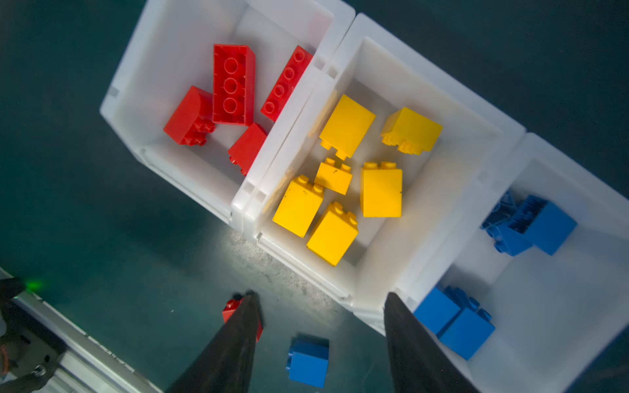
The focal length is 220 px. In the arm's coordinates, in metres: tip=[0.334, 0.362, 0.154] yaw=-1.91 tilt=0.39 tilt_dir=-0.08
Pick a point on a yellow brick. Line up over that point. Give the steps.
Yellow brick: at (335, 232)
Going straight down, the gripper lands at: (324, 232)
Error right in the image: about 0.009 m
Error up in the image: about 0.000 m
Image right, in the arm's axes = (cos(yaw), sin(yaw)) = (cos(-1.91), sin(-1.91)) = (-0.333, -0.943)
Image up, in the arm's axes = (-sin(yaw), cos(yaw)) = (0.943, -0.333)
Move = error right * image right + error up * image up = 0.009 * (-0.333, -0.943) + 0.000 * (0.943, -0.333) = (-0.003, -0.008) m
Goal = tip + move = (0.334, 0.362) + (-0.003, -0.008) = (0.331, 0.354) m
Distance to move = sqrt((-0.003)^2 + (-0.008)^2) = 0.009 m
Already lined up (within 0.02 m)? 0.009 < 0.02, so yes
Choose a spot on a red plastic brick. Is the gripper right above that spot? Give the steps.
Red plastic brick: at (234, 58)
Going straight down, the gripper lands at: (324, 232)
Error right in the image: about -0.079 m
Error up in the image: about 0.144 m
Image right, in the arm's axes = (cos(yaw), sin(yaw)) = (cos(-1.91), sin(-1.91)) = (-0.333, -0.943)
Image up, in the arm's axes = (-sin(yaw), cos(yaw)) = (0.943, -0.333)
Move = error right * image right + error up * image up = -0.079 * (-0.333, -0.943) + 0.144 * (0.943, -0.333) = (0.162, 0.027) m
Goal = tip + move = (0.334, 0.362) + (0.162, 0.027) = (0.496, 0.389) m
Distance to move = sqrt(0.162^2 + 0.027^2) = 0.164 m
Lined up (within 0.02 m)? 0.164 >= 0.02, so no
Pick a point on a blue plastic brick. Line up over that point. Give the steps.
Blue plastic brick: at (306, 364)
Going straight down, the gripper lands at: (324, 232)
Error right in the image: about -0.021 m
Error up in the image: about -0.145 m
Image right, in the arm's axes = (cos(yaw), sin(yaw)) = (cos(-1.91), sin(-1.91)) = (-0.333, -0.943)
Image up, in the arm's axes = (-sin(yaw), cos(yaw)) = (0.943, -0.333)
Move = error right * image right + error up * image up = -0.021 * (-0.333, -0.943) + (-0.145) * (0.943, -0.333) = (-0.130, 0.068) m
Goal = tip + move = (0.334, 0.362) + (-0.130, 0.068) = (0.204, 0.430) m
Distance to move = sqrt((-0.130)^2 + 0.068^2) = 0.147 m
Already lined up (within 0.02 m)? 0.147 >= 0.02, so no
